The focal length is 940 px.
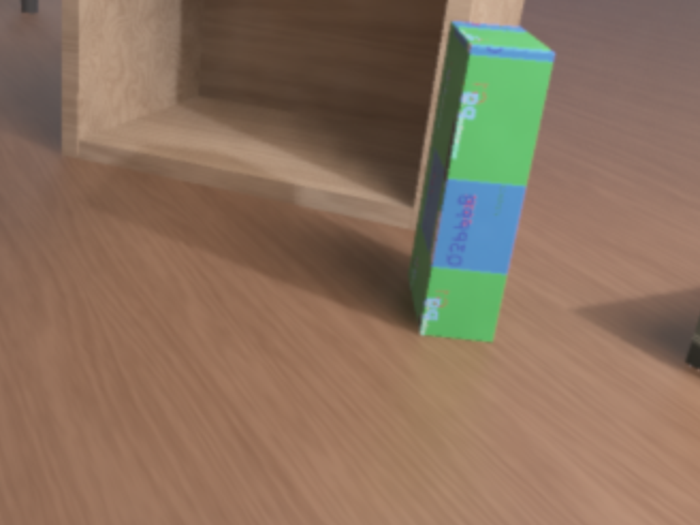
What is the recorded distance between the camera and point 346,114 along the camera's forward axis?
0.959 m

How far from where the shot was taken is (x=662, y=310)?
0.637 metres

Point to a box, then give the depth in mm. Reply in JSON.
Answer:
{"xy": [476, 176], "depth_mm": 521}

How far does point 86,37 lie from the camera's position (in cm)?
77.7

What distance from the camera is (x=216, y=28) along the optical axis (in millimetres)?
974

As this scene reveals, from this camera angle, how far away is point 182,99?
0.970 metres

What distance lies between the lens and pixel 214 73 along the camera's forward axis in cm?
99.0

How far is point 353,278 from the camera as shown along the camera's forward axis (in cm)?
62.4

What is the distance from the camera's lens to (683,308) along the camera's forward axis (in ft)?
2.116
